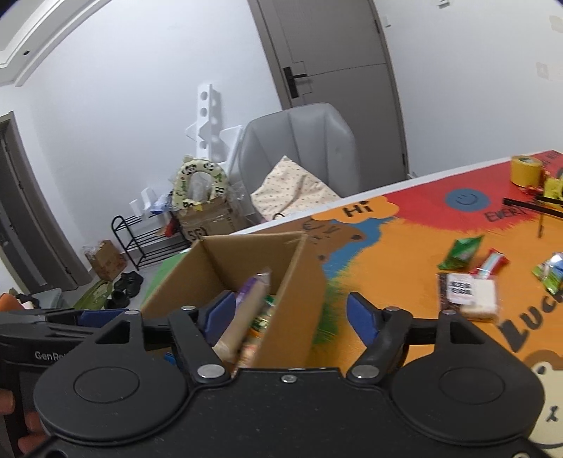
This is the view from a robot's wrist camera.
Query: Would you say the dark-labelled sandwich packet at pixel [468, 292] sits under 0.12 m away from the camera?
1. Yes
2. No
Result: 2.
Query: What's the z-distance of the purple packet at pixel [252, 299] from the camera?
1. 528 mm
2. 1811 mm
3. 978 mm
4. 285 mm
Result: 4.
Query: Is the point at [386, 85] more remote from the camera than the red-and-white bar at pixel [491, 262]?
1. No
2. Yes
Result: 2.
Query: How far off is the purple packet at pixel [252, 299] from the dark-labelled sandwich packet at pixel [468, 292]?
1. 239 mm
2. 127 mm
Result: 1.
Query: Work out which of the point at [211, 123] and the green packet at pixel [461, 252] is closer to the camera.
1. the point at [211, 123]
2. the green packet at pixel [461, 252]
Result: 2.
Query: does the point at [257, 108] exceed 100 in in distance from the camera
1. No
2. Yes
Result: 1.
